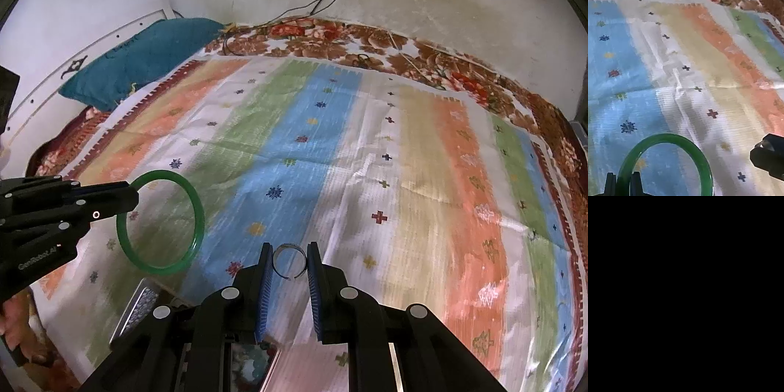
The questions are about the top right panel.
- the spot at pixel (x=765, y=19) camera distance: 0.88 metres.
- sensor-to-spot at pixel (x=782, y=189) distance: 0.32 metres.
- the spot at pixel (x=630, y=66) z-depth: 0.40 metres.
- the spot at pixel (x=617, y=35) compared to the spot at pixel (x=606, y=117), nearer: The spot at pixel (x=606, y=117).
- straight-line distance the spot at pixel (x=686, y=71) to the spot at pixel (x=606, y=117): 0.19 metres.
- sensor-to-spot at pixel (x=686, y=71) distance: 0.43 metres.
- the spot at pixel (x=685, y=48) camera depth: 0.49 metres.
